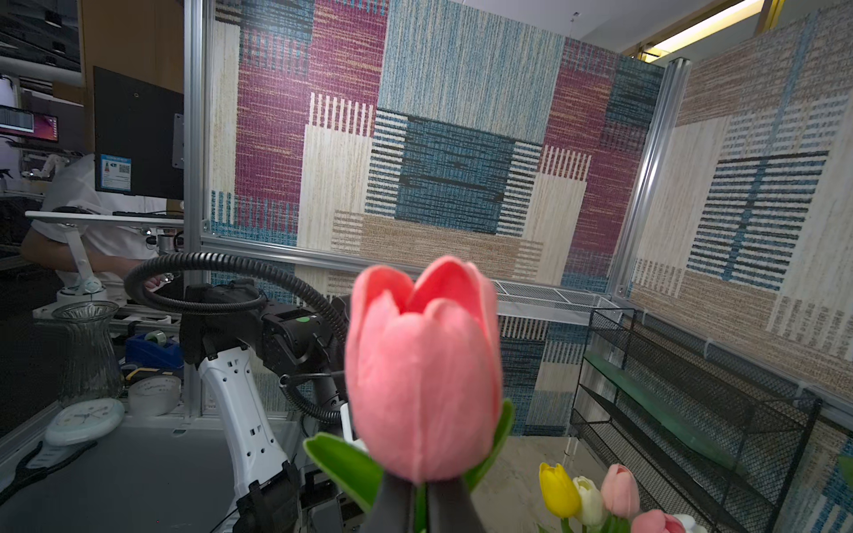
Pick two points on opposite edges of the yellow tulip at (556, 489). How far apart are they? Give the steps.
True size ≈ 3.3 cm
Opposite edges: (542, 495), (573, 483)
Apparent size = sqrt((573 - 542)^2 + (495 - 483)^2) = 33 px
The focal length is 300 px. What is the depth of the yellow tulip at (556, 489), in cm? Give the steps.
Distance = focal length * true size / apparent size = 300 * 3.3 / 33 = 30.0 cm
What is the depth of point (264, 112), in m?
0.612
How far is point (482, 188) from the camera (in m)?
0.719
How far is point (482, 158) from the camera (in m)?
0.703
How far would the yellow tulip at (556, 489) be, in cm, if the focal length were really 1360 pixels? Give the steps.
Distance = focal length * true size / apparent size = 1360 * 3.3 / 33 = 136.0 cm
